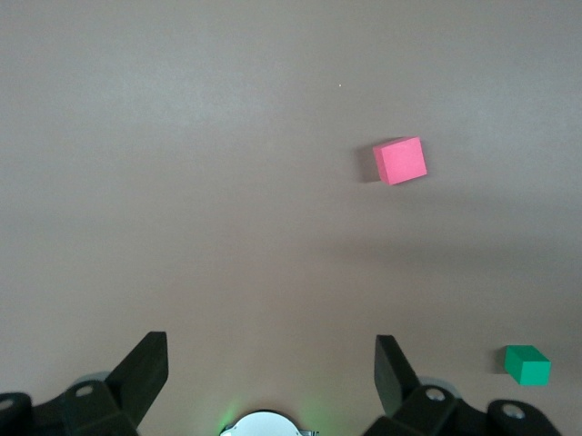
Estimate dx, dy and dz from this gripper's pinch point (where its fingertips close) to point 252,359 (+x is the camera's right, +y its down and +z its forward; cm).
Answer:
(-7.1, 20.7, 52.3)

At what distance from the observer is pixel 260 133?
0.59 metres

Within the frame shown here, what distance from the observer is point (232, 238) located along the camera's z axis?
0.63 metres

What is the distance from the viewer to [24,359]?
2.287ft

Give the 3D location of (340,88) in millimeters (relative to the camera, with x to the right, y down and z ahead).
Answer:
(76, -216, 569)

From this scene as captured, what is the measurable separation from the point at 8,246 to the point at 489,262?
0.88 m

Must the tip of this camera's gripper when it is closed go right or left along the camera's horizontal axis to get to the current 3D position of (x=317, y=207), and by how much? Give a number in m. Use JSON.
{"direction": "right", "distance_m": 0.052}

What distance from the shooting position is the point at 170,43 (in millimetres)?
558

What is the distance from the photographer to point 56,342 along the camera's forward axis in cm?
68.7

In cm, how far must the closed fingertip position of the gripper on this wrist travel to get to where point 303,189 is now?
46.0

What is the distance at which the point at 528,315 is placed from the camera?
2.148 feet

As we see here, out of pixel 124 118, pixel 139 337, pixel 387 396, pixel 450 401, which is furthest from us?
pixel 139 337

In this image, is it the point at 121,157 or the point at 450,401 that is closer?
the point at 450,401

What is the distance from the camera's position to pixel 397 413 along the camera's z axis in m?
0.09

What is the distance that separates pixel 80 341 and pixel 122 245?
22.5 centimetres

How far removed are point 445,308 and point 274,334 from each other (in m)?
0.33

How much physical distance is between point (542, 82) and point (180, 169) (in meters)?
0.61

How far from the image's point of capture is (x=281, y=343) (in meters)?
0.68

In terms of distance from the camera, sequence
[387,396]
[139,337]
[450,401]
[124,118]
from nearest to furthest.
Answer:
[450,401] → [387,396] → [124,118] → [139,337]

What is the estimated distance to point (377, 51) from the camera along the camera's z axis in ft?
1.82

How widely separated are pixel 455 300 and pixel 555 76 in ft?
1.33

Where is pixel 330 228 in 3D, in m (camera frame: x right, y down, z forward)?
(0.065, 0.012, 0.623)

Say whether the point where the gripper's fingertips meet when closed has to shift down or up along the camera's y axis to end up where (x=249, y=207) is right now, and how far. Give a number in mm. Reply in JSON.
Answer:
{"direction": "up", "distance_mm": 87}

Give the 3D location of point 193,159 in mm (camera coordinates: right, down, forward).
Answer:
(-171, -107, 599)

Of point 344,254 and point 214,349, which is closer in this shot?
point 344,254

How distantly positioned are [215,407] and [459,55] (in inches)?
31.00

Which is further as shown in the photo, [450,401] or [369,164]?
[369,164]
